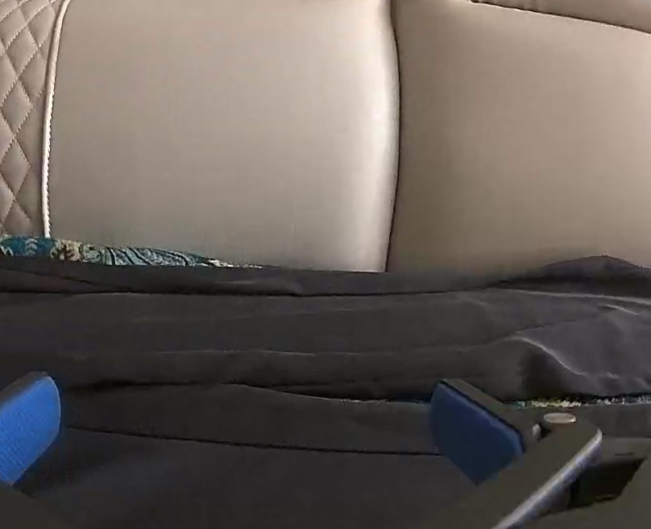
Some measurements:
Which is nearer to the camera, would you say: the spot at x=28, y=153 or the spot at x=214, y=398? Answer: spot at x=214, y=398
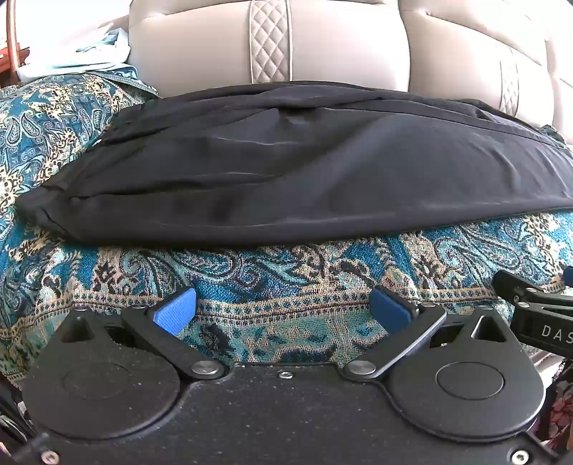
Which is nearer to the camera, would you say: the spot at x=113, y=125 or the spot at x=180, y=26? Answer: spot at x=113, y=125
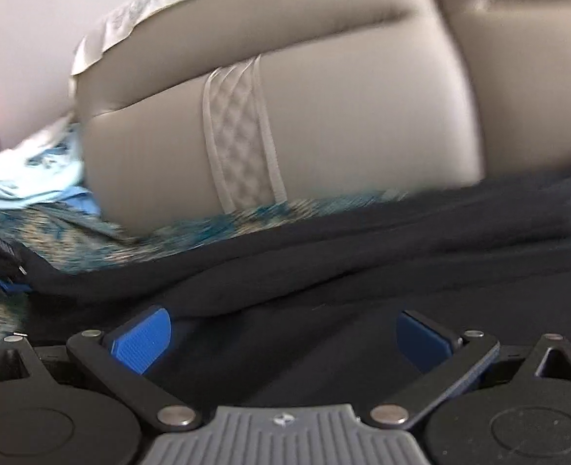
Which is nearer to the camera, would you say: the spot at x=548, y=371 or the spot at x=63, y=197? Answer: spot at x=548, y=371
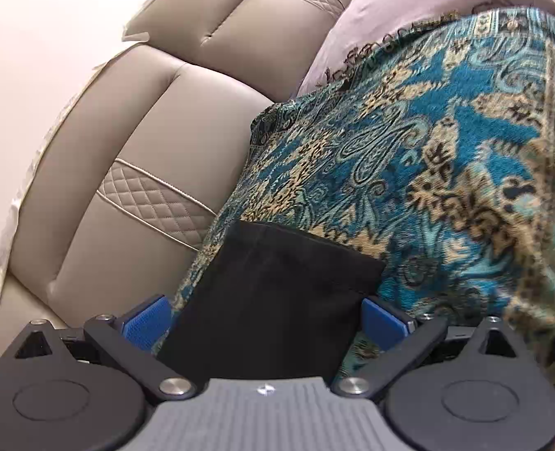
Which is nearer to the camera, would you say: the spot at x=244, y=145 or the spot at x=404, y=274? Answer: spot at x=404, y=274
